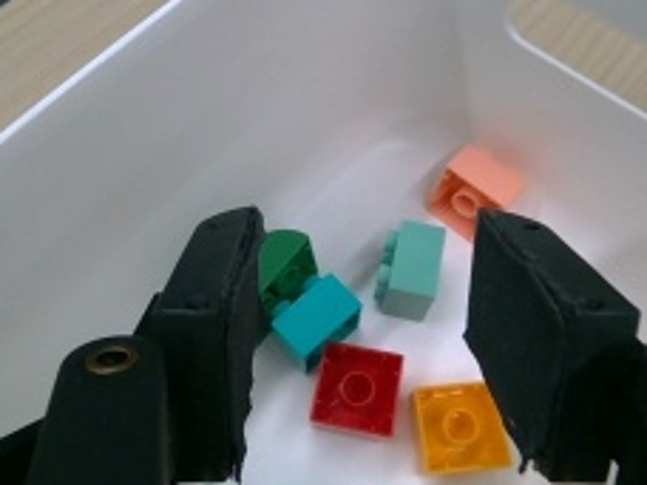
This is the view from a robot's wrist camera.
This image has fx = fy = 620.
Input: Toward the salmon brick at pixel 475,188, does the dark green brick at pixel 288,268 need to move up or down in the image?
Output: up
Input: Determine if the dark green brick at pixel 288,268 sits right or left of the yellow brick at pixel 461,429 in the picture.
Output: left
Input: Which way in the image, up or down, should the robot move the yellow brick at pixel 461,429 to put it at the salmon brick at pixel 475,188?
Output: up
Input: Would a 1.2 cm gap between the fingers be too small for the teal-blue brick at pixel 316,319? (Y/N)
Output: Y.
